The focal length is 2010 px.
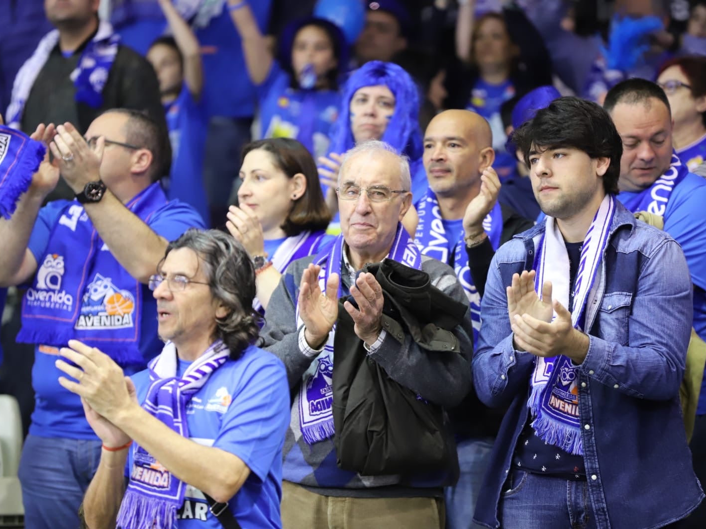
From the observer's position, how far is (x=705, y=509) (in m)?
7.17

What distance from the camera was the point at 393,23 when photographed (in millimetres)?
12415

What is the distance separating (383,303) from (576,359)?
29.8 inches

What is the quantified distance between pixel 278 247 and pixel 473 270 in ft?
3.97

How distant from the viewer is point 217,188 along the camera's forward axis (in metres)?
12.4

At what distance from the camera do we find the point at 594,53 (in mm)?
12078

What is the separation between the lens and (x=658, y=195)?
7404mm

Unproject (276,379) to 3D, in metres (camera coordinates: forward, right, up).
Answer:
(5.54, -0.21, -0.32)

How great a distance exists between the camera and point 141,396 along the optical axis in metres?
5.84

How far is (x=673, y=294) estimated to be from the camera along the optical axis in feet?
18.9

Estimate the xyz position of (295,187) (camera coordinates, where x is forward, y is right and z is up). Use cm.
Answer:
(801, -23, 31)

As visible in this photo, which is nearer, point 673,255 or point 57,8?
point 673,255

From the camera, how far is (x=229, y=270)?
5.83 metres

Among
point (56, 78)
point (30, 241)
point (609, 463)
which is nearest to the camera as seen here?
point (609, 463)

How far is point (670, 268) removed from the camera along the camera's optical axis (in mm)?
5798

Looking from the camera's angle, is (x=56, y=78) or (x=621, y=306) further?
(x=56, y=78)

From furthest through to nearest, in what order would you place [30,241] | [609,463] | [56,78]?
[56,78] > [30,241] > [609,463]

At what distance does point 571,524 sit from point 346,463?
722 mm

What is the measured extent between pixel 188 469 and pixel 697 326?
8.34 ft

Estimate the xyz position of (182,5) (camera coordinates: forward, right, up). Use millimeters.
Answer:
(12659, -1072, 1632)

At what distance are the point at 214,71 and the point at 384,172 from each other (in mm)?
6027

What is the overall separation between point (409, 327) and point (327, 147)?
17.3 feet

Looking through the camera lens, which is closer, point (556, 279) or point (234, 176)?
point (556, 279)
